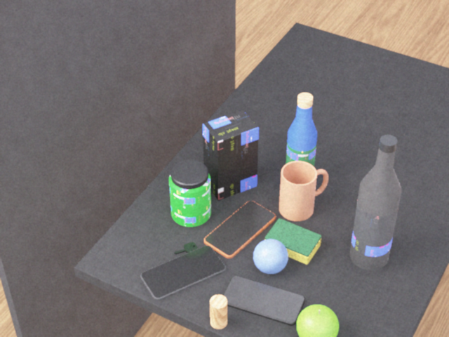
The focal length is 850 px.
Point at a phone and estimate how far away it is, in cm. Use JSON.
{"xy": [239, 229], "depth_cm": 171.4}
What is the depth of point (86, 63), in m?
1.803
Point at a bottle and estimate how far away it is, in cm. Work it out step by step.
Position in the image: (302, 133)
Edge pixels: (289, 127), (316, 130)
Apparent size = sqrt((316 - 289)^2 + (130 - 127)^2) = 27 px
Physical size: about 5.4 cm
Distance from the camera = focal length * physical size / apparent size = 850 * 5.4 / 27 = 170.0 cm
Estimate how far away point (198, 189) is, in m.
1.662
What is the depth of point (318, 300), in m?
1.590
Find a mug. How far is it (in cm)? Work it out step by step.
Position in the image: (299, 196)
Edge pixels: (287, 218), (309, 164)
Apparent size = sqrt((309 - 287)^2 + (218 - 164)^2) = 58 px
Physical size: about 12.0 cm
Distance from the camera = focal length * physical size / apparent size = 850 * 12.0 / 58 = 175.9 cm
